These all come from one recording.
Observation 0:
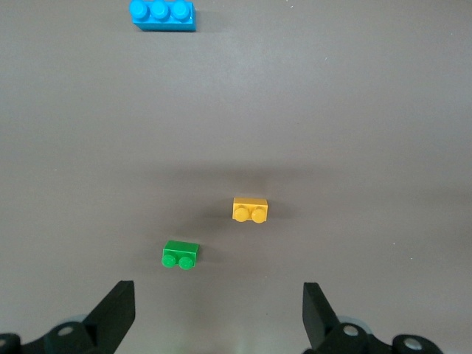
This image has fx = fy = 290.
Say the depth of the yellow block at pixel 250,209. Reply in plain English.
Its depth is about 51.4 cm.

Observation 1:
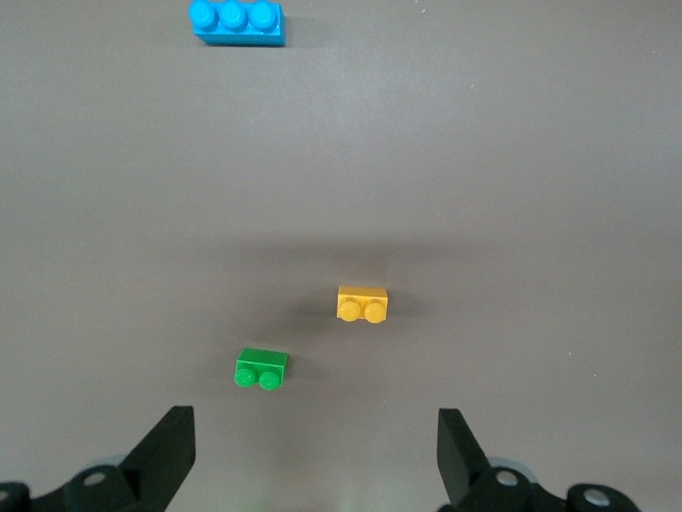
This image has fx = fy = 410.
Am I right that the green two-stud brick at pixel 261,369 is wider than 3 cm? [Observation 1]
yes

